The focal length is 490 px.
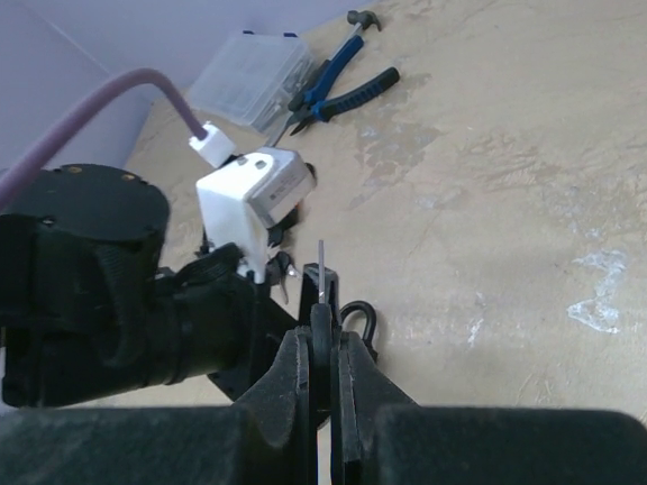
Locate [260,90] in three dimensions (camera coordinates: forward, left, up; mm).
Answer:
(645, 84, 200)

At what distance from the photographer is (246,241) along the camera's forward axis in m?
0.28

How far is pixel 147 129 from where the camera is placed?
90.2cm

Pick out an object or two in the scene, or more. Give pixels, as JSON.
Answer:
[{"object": "key", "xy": [322, 274]}]

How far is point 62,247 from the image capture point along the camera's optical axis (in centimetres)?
18.8

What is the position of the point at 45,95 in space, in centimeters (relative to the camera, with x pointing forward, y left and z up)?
(81.7, 46.3, 24.4)

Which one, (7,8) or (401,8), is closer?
(401,8)

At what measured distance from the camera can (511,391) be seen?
322 millimetres

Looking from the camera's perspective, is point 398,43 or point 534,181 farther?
point 398,43

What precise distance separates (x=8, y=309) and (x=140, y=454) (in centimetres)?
20.3

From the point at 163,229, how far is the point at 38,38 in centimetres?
80.9

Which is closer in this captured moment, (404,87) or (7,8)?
(404,87)

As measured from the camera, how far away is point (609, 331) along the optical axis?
0.998 feet

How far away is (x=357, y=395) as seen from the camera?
8.9 centimetres

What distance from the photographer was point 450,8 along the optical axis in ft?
1.81

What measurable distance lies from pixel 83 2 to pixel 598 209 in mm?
815

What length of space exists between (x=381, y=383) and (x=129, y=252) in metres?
0.14

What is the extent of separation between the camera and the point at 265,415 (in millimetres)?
79
